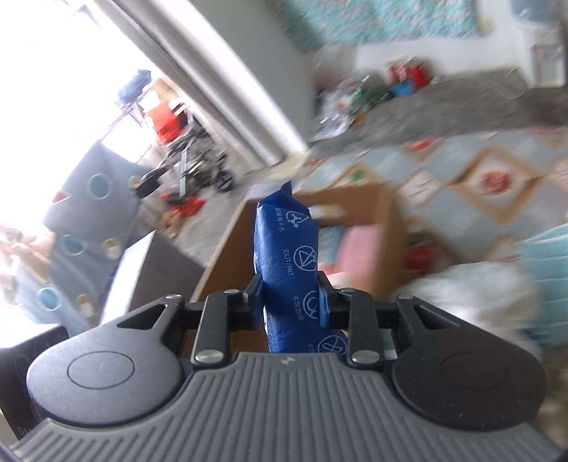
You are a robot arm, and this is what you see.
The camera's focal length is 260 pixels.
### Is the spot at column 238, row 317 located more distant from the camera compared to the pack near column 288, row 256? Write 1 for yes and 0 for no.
0

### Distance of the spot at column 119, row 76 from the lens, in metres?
Roughly 1.966 metres

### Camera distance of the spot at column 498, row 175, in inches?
Roughly 14.2 inches

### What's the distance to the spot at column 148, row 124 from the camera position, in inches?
Roughly 84.3 inches

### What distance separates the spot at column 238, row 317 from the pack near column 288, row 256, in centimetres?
Roughly 4.4 centimetres

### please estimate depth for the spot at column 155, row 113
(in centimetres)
Roughly 203.3 centimetres

